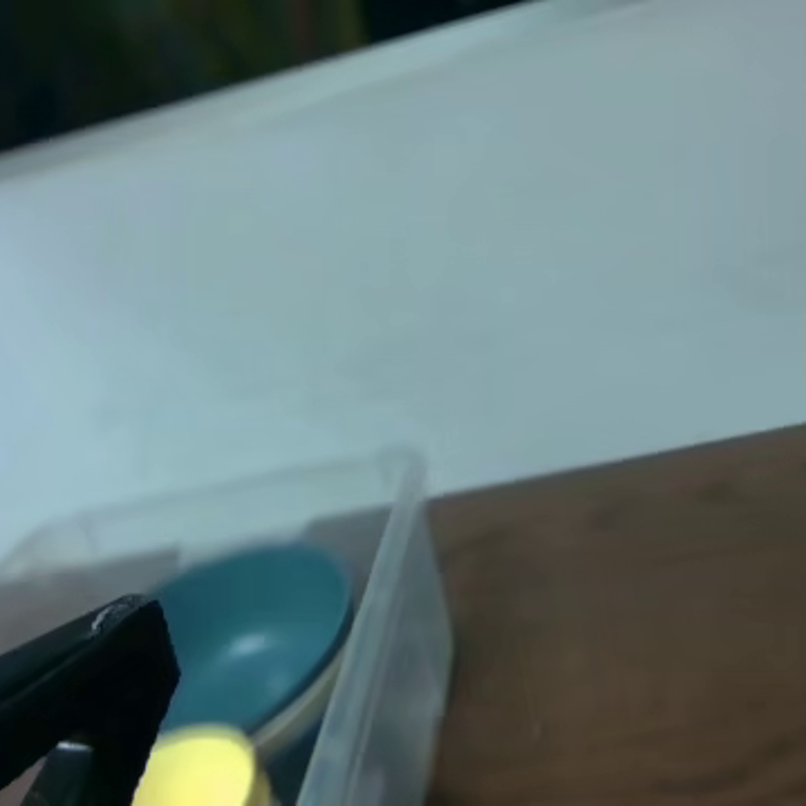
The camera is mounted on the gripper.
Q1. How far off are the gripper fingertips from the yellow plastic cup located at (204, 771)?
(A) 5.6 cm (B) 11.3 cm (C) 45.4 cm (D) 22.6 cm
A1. (D)

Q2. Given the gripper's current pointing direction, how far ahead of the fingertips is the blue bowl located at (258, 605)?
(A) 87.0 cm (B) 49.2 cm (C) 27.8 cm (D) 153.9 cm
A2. (C)

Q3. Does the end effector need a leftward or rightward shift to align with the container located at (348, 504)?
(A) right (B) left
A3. (B)

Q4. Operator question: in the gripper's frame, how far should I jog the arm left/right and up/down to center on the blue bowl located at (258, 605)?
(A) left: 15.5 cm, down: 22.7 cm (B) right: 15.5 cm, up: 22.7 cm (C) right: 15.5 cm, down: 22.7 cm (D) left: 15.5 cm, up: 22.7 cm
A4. (A)

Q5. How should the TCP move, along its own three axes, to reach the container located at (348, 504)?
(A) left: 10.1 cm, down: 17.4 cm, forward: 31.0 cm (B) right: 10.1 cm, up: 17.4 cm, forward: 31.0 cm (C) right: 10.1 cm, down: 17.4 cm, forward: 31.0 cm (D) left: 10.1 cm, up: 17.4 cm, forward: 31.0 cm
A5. (A)

